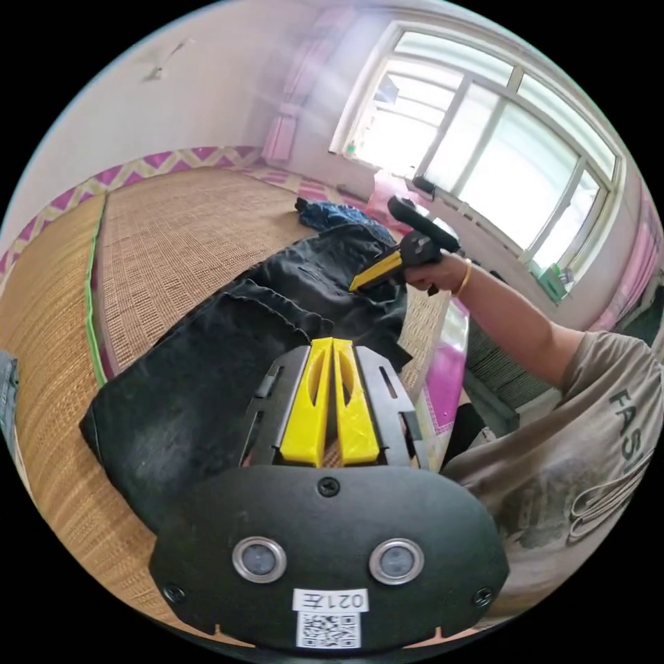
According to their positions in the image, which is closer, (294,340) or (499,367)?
(294,340)

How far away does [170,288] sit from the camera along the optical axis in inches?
16.54

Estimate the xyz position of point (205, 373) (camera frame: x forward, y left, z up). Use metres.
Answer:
(0.308, 0.237, -0.064)

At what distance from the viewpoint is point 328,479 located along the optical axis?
50 mm

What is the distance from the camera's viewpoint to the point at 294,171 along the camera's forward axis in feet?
6.586

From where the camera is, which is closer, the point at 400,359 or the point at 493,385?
the point at 400,359

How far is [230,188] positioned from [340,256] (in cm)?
121.8

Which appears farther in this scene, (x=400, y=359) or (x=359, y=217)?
(x=359, y=217)

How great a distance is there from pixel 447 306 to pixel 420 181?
61.07 inches

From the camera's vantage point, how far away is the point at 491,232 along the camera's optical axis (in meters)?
1.398

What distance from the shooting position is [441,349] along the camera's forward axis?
628mm

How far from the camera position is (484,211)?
1337mm

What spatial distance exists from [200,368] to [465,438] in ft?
3.028

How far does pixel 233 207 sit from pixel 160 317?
2.805ft

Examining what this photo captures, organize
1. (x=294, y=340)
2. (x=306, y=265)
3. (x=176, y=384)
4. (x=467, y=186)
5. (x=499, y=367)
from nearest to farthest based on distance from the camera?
(x=176, y=384) → (x=294, y=340) → (x=306, y=265) → (x=467, y=186) → (x=499, y=367)

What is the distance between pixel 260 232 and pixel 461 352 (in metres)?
0.969

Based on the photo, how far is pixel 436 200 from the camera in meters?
1.505

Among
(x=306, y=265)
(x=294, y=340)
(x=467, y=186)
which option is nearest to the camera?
(x=294, y=340)

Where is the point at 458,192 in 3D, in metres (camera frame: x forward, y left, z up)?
(1.395, -1.251, 1.475)

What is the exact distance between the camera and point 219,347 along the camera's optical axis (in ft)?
1.143

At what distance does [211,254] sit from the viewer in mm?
553

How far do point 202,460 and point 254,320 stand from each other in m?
0.294

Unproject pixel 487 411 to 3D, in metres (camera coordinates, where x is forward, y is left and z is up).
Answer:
(1.724, -1.749, -0.835)
